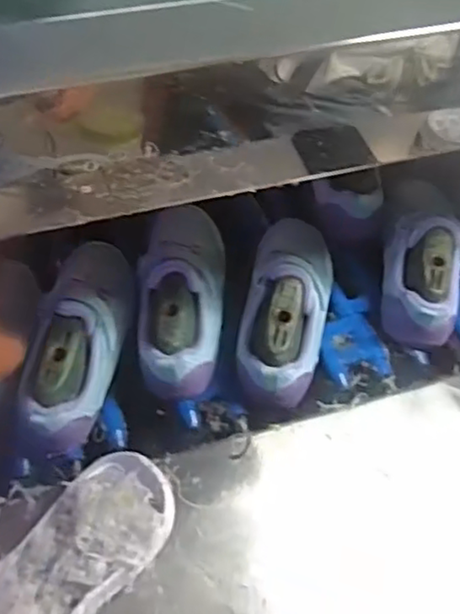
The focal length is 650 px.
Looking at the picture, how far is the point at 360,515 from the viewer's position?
0.520m

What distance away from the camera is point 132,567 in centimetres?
44.6

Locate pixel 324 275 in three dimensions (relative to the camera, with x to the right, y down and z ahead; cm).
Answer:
(8.6, -3.5, 64.4)

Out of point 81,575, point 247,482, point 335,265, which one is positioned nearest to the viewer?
point 81,575

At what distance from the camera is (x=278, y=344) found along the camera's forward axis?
1.730ft

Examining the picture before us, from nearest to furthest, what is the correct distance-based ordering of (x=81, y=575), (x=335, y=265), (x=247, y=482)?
1. (x=81, y=575)
2. (x=247, y=482)
3. (x=335, y=265)

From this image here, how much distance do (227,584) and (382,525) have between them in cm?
12.1

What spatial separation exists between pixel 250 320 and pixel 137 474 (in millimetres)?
173

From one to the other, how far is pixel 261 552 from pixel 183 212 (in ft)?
0.976

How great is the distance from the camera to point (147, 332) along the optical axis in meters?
0.546

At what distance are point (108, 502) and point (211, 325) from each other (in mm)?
170

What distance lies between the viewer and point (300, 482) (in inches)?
20.47

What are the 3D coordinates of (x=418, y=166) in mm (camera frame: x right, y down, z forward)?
(215, -169, 787)

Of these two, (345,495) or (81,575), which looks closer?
(81,575)

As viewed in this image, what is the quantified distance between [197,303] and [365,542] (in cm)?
20.3

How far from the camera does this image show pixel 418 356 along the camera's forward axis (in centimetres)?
62.9

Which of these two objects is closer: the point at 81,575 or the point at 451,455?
the point at 81,575

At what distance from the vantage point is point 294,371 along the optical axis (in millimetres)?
550

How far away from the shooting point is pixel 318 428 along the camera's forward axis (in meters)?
0.547

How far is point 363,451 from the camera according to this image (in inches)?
21.43

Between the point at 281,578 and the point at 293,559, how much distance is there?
0.051 feet

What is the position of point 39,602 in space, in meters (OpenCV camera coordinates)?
(-0.120, 0.177, 0.425)
